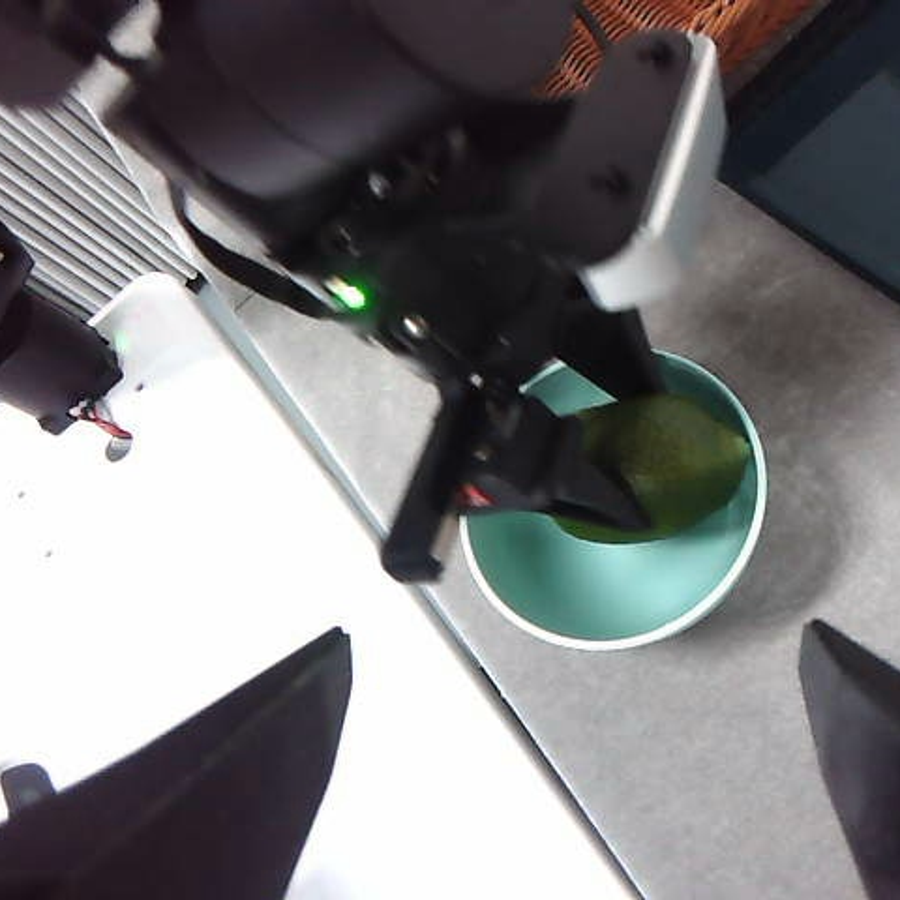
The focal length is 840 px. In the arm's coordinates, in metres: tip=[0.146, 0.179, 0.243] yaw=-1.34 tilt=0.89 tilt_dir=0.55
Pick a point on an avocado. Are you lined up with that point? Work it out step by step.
Avocado: pixel (664, 467)
Going straight down, the gripper lands at: (791, 783)
Offset right in the image: about -0.022 m
Offset up in the image: about 0.095 m
Image right, in the arm's axes = (cos(yaw), sin(yaw)) = (cos(-1.34), sin(-1.34)) = (0.229, -0.973)
Image up, in the arm's axes = (-sin(yaw), cos(yaw)) = (0.973, 0.229)
Move = offset right * image right + offset up * image up = -0.022 * (0.229, -0.973) + 0.095 * (0.973, 0.229) = (0.087, 0.043) m
New position = tip + move = (0.146, 0.179) + (0.087, 0.043) = (0.233, 0.222) m
Length of the move = sqrt(0.087^2 + 0.043^2) = 0.097 m
Lined up (within 0.02 m)? 0.097 >= 0.02, so no
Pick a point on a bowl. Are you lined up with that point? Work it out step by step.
Bowl: pixel (608, 584)
Going straight down, the gripper lands at: (791, 783)
Offset right in the image: about -0.065 m
Offset up in the image: about 0.078 m
Image right, in the arm's axes = (cos(yaw), sin(yaw)) = (cos(-1.34), sin(-1.34)) = (0.229, -0.973)
Image up, in the arm's axes = (-sin(yaw), cos(yaw)) = (0.973, 0.229)
Move = offset right * image right + offset up * image up = -0.065 * (0.229, -0.973) + 0.078 * (0.973, 0.229) = (0.061, 0.081) m
New position = tip + move = (0.146, 0.179) + (0.061, 0.081) = (0.207, 0.260) m
Length of the move = sqrt(0.061^2 + 0.081^2) = 0.101 m
Lined up (within 0.02 m)? 0.101 >= 0.02, so no
